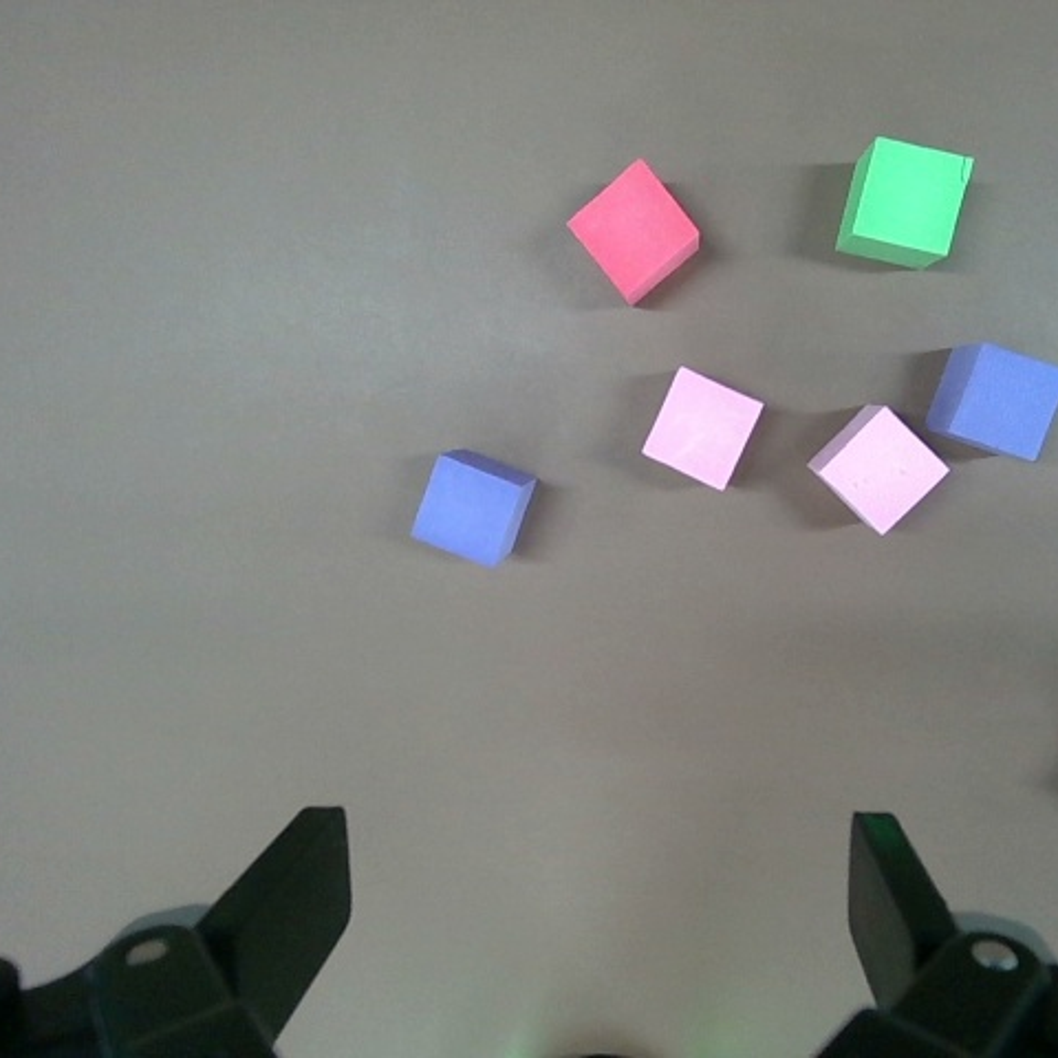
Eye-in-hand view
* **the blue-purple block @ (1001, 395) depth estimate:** 54.3 centimetres
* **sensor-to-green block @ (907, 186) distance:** 52.6 centimetres
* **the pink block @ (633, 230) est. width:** 6.0 centimetres
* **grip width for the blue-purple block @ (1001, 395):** 7.5 centimetres
